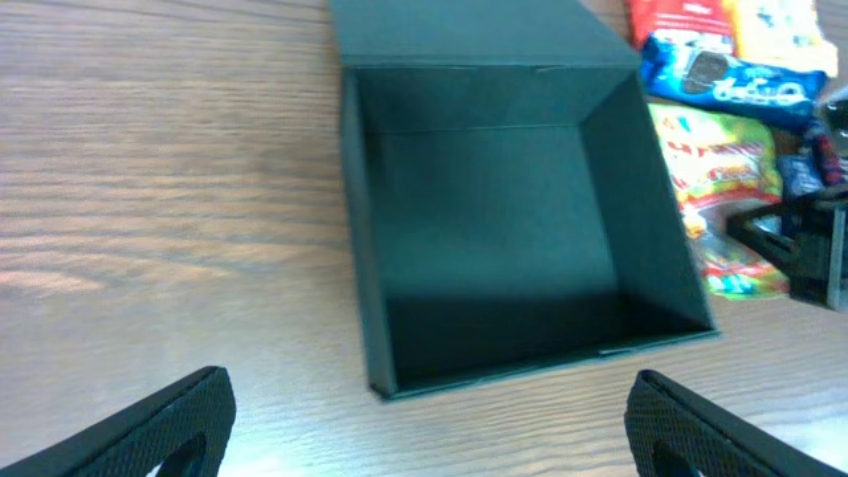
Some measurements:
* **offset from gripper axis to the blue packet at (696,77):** Right: 22 cm; up: 4 cm.
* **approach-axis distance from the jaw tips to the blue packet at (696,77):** 30 cm.
